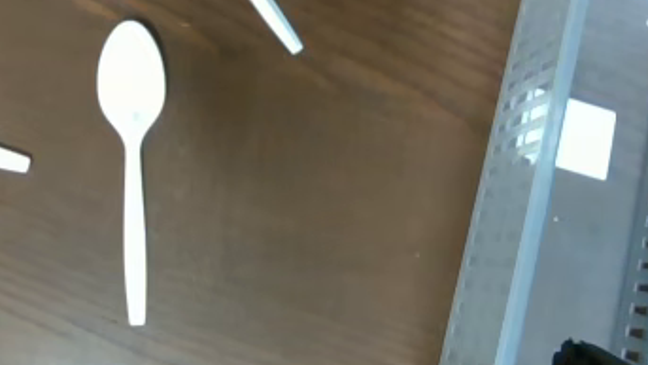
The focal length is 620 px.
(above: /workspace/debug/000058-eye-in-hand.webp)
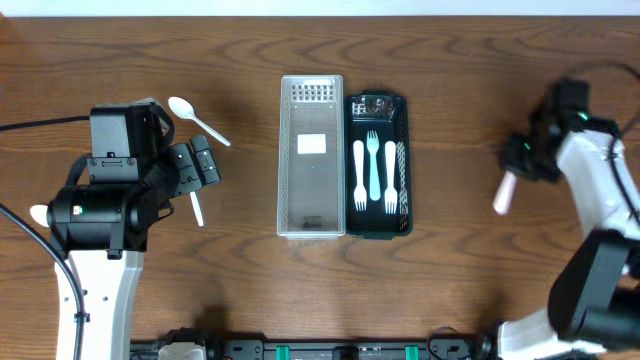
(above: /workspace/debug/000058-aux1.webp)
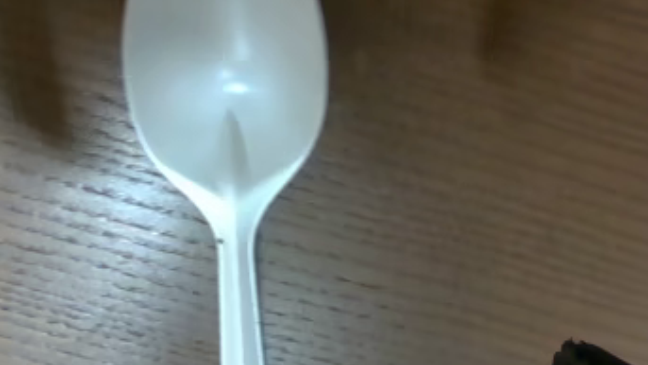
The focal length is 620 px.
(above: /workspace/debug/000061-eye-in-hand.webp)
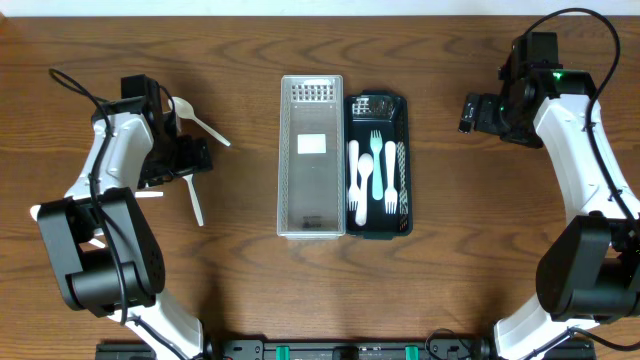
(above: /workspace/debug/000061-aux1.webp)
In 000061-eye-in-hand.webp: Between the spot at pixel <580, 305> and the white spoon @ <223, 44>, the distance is 110 millimeters.
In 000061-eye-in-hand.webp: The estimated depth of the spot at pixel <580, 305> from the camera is 160 millimeters.
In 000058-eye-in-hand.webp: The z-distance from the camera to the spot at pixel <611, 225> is 401 millimeters.
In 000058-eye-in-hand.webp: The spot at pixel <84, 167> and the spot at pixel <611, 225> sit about 321 millimeters from each other.
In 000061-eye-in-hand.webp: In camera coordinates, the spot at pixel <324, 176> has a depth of 135 millimeters.
